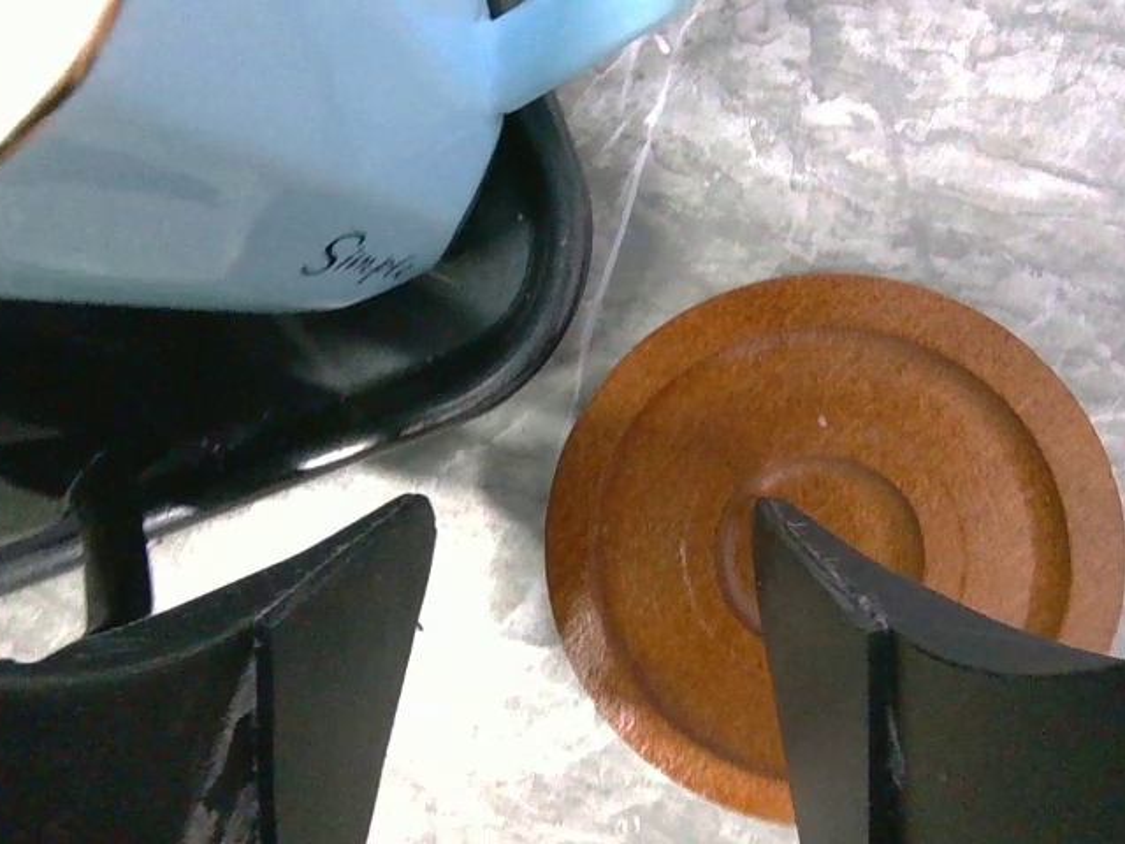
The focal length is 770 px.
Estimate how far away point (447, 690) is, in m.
0.173
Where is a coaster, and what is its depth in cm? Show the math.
Position in the image: (837, 394)
Endpoints: (570, 657), (1066, 388)
Span in pixels = sqrt((1066 - 570)^2 + (657 - 388)^2) = 564 px
Real span: about 10.8 cm
Depth = focal length * real span / span in pixels = 770 * 10.8 / 564 = 14.7 cm
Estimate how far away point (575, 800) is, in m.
0.170
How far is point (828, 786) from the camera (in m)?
0.098
